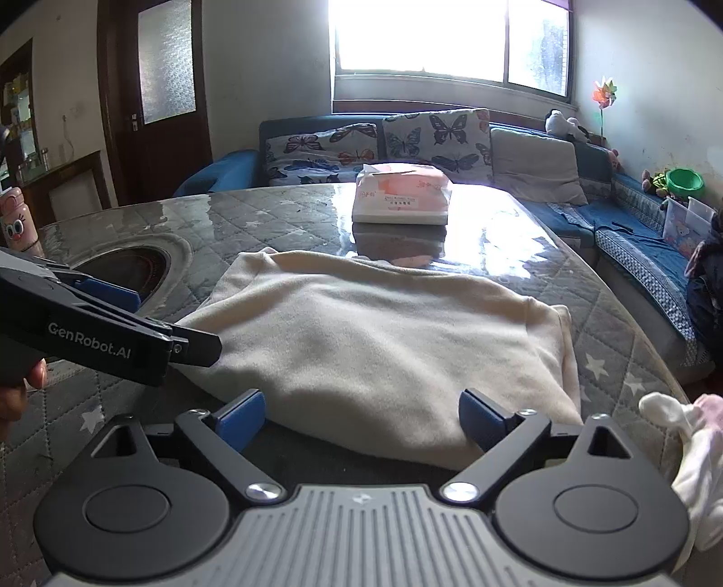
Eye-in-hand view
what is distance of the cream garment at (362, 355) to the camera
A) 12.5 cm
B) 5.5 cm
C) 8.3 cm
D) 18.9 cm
D
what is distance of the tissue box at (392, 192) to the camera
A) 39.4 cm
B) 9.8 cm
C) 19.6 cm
A
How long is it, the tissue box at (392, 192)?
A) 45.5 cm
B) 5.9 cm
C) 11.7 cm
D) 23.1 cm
C
